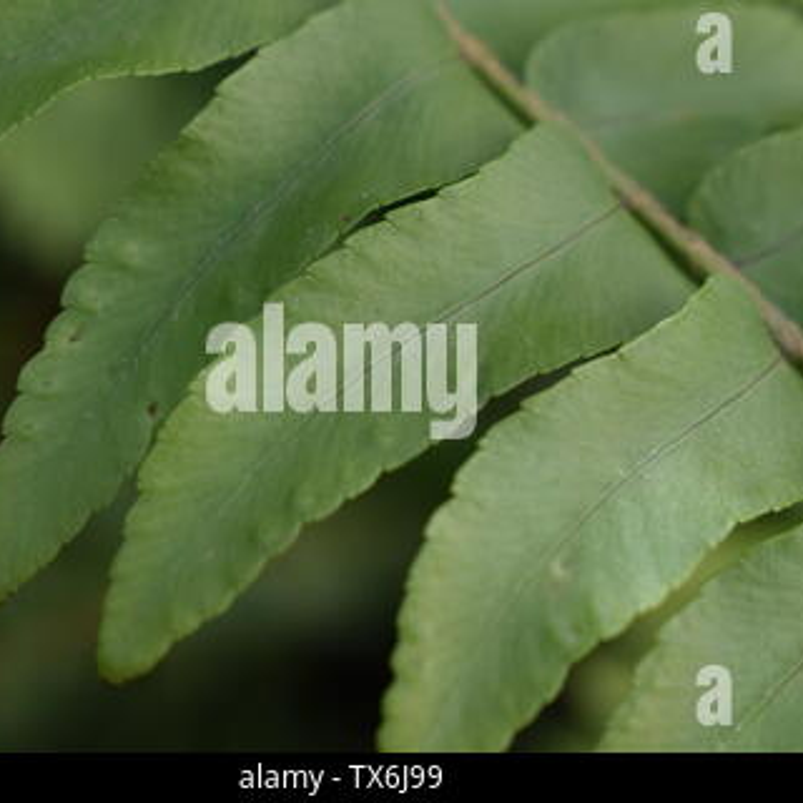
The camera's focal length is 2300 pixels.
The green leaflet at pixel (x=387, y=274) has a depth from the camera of 21 centimetres.
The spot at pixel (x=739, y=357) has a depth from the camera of 21 centimetres.
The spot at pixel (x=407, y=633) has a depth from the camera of 19 centimetres.
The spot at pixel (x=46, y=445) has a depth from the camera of 20 centimetres.
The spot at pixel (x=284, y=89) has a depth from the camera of 22 centimetres.
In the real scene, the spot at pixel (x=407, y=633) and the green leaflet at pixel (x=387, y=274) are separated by 3 centimetres, point to point.
